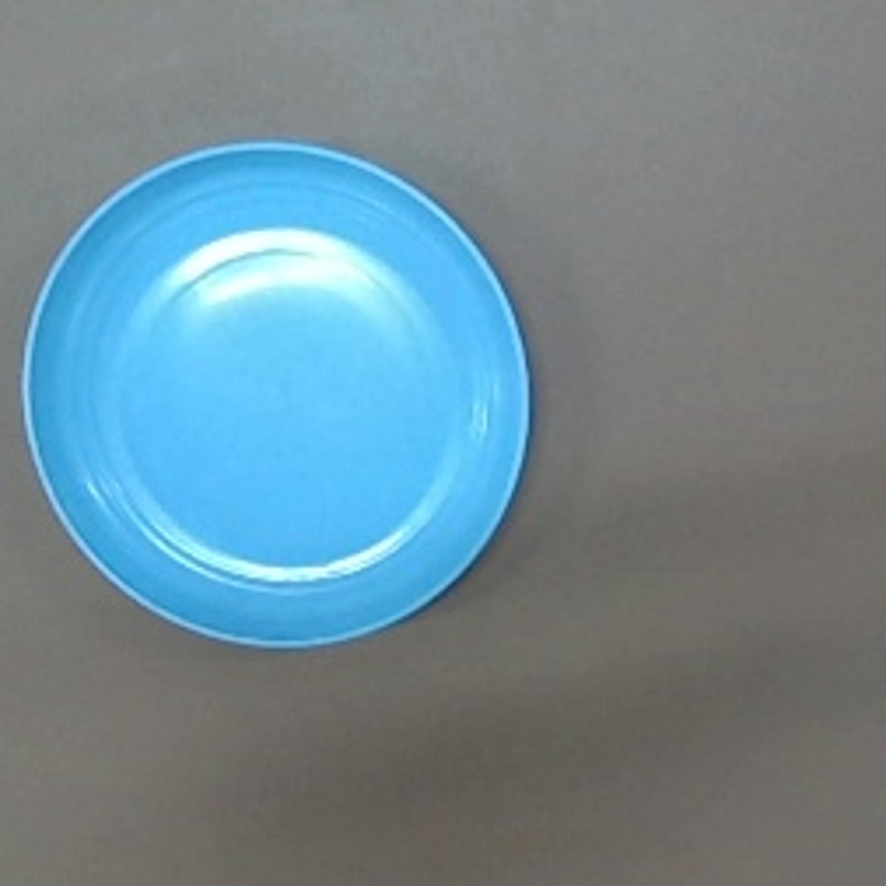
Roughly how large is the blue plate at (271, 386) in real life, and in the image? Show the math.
True size ≈ 19.7 cm
Opposite edges: (276, 145), (276, 646)
Size in pixels = 646 − 145 = 501 px
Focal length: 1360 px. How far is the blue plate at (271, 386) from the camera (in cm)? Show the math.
Depth = focal length × true size / size in pixels = 1360 × 19.7 / 501 = 53.5 cm
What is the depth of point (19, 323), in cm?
54.5
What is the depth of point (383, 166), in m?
0.534
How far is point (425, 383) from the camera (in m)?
0.548
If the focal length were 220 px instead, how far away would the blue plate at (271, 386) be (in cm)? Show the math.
Depth = focal length × true size / size in pixels = 220 × 19.7 / 501 = 8.7 cm
